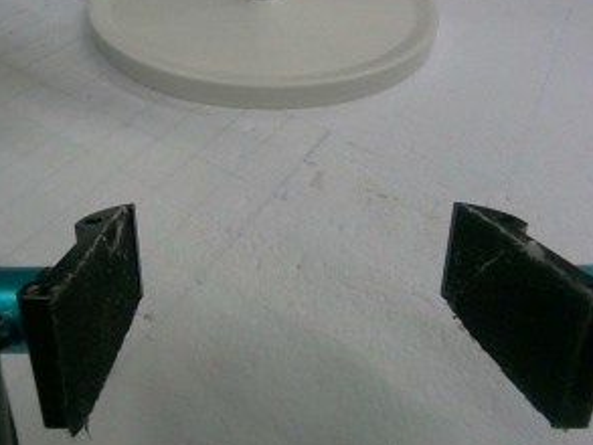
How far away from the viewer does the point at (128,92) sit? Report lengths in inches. Roughly 8.1in
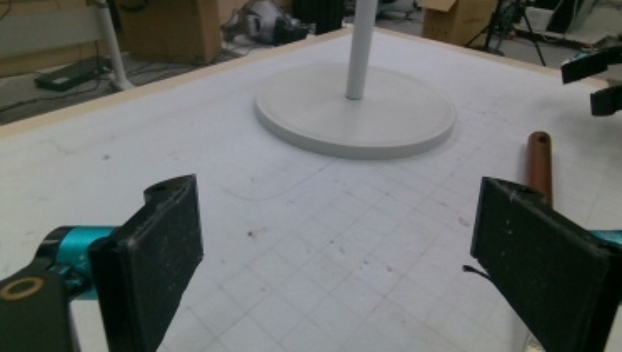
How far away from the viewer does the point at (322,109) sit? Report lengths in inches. Roughly 14.0in
